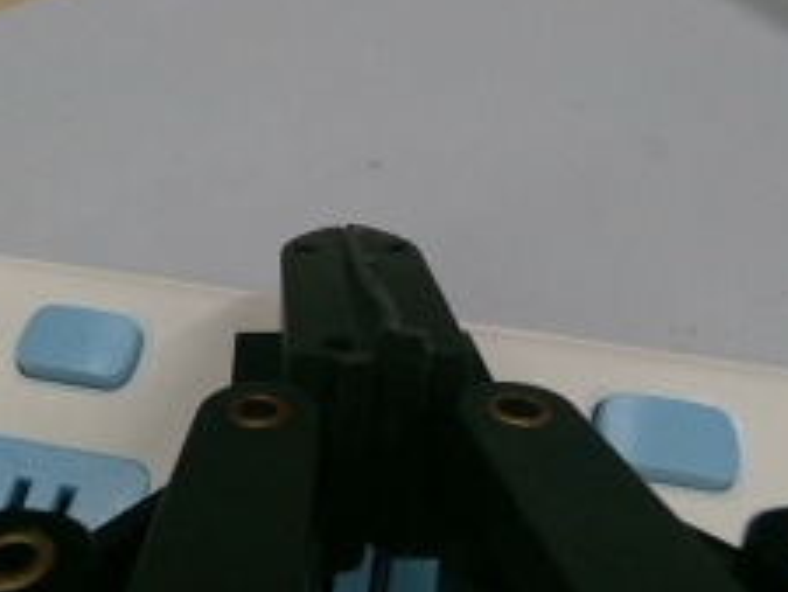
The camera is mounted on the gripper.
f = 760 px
* **the blue switch at (82, 341) est. width:** 1 cm
* **max dimension of the blue switch at (82, 341):** 2 cm
* **camera range to the blue switch at (82, 341):** 11 cm
